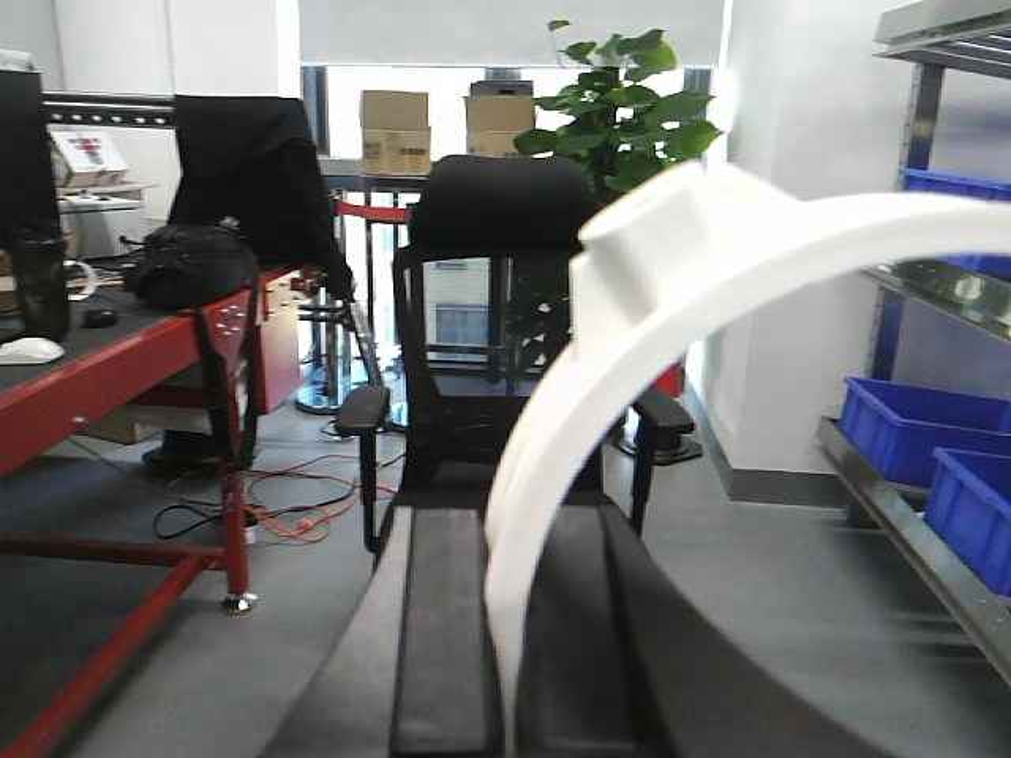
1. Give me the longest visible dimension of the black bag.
About 28 cm.
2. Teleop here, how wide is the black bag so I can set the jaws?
About 17 cm.
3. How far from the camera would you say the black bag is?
About 160 cm.
